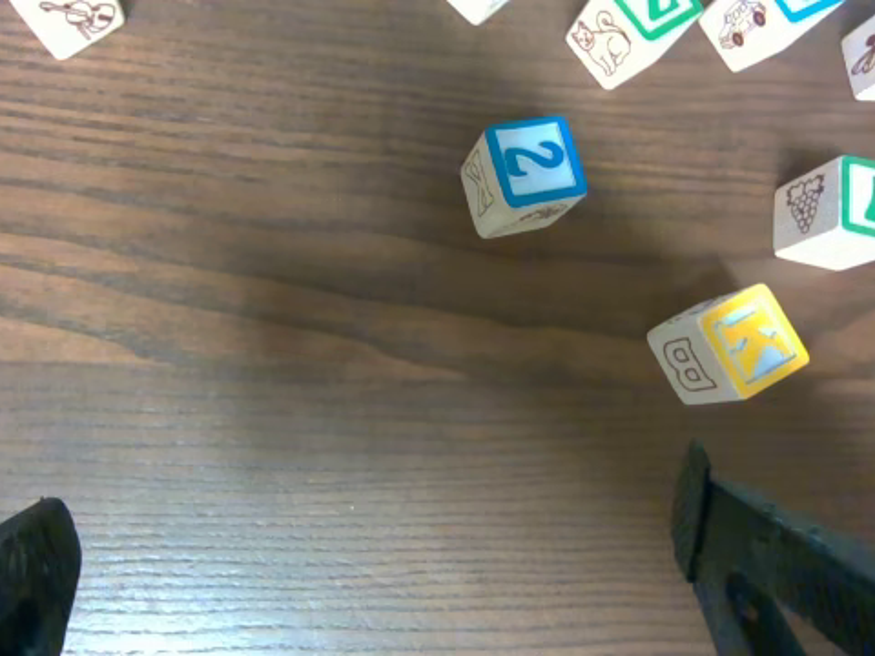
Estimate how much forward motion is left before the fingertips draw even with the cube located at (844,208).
Roughly 13.5 cm ahead of the tips.
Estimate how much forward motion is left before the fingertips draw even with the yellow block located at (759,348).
Roughly 9.9 cm ahead of the tips.
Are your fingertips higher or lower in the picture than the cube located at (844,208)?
The fingertips are lower in the picture.
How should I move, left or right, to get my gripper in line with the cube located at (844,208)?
Right, no doubt.
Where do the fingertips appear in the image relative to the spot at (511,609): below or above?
In the image, the fingertips are above the spot at (511,609).
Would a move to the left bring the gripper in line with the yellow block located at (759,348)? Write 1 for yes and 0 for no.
0
